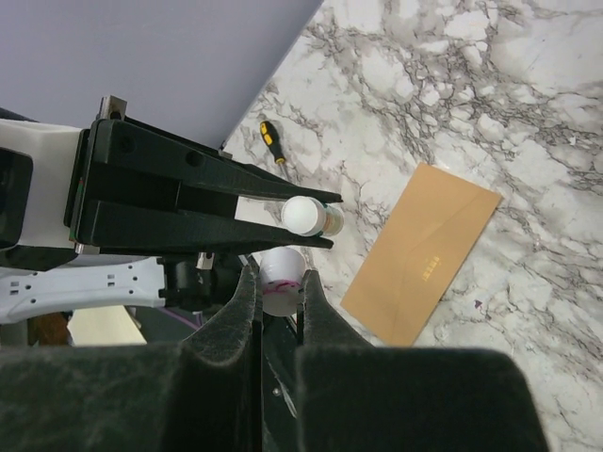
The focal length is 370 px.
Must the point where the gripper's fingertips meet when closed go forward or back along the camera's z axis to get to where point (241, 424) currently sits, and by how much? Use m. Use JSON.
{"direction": "back", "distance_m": 0.087}

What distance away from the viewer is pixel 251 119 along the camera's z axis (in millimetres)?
693

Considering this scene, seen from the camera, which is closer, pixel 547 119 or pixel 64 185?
pixel 64 185

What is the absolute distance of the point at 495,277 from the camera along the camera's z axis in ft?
1.32

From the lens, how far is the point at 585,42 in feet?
1.27

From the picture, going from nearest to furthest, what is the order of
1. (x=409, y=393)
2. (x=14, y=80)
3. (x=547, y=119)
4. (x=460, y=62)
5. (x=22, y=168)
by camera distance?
(x=409, y=393) → (x=22, y=168) → (x=547, y=119) → (x=460, y=62) → (x=14, y=80)

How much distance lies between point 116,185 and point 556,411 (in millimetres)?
421

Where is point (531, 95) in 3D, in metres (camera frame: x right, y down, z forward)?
(0.255, -0.149, 0.410)

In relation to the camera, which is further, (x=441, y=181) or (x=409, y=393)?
(x=441, y=181)

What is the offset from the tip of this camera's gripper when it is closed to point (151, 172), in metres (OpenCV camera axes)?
(-0.068, -0.047, 0.029)

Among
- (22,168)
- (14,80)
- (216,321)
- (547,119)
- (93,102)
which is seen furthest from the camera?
(93,102)

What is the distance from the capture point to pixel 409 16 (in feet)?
1.72

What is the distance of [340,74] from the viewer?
580 mm

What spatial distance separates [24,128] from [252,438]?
0.553 ft

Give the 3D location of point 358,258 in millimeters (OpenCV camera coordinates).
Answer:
(74, 41, 508)

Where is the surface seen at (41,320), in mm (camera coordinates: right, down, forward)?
(-1587, 556, 2206)

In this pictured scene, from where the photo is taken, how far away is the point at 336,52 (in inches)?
23.38

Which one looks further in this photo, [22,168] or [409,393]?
[22,168]

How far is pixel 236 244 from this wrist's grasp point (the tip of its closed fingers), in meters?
0.06

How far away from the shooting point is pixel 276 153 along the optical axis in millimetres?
619

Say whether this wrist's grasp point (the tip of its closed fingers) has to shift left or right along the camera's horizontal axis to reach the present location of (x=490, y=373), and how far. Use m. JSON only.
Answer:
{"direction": "right", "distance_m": 0.022}

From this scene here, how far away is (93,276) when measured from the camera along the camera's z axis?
476 millimetres

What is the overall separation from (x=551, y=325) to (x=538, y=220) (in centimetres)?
10.7

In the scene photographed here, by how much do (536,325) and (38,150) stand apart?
43.4 cm

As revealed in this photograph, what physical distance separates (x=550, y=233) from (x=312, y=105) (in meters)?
0.39

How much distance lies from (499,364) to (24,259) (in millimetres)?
329

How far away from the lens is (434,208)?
454mm
